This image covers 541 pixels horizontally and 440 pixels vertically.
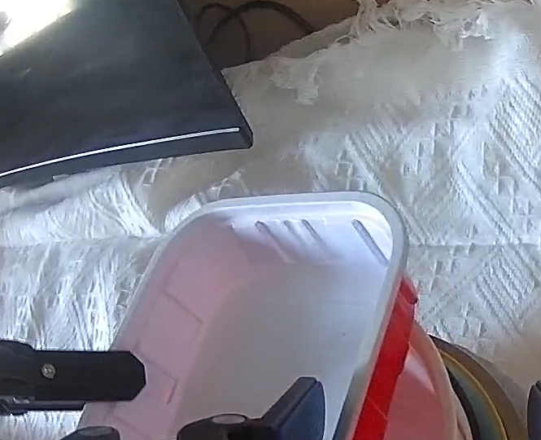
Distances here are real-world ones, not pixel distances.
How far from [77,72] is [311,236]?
31.1 centimetres

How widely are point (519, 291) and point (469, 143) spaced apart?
107 millimetres

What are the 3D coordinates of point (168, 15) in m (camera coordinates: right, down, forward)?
(-0.068, -0.126, 0.365)

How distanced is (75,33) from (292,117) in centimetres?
17.3

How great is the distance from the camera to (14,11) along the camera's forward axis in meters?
0.419

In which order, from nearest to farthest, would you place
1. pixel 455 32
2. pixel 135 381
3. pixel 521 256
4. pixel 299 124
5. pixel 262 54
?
pixel 135 381
pixel 521 256
pixel 455 32
pixel 299 124
pixel 262 54

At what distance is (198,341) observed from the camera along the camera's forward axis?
191 mm

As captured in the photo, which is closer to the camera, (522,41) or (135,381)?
(135,381)

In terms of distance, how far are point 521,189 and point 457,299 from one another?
83 mm

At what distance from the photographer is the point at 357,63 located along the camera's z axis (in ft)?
1.376

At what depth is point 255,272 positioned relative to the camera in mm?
201

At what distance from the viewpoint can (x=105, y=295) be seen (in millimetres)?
450

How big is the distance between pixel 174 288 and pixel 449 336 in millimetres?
207

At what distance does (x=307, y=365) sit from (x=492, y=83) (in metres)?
0.278

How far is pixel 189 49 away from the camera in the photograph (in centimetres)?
37.6

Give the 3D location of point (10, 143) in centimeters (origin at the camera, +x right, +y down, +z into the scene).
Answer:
(-25.4, -7.3, 54.5)

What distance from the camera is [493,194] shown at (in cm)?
37.1

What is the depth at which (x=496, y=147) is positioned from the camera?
0.374 m

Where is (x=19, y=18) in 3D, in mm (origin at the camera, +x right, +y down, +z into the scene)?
(-198, -150, 420)

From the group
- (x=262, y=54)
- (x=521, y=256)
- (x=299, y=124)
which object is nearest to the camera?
(x=521, y=256)

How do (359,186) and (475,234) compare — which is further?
(359,186)

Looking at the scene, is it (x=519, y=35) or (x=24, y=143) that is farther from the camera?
(x=24, y=143)

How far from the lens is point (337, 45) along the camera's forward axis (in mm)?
420
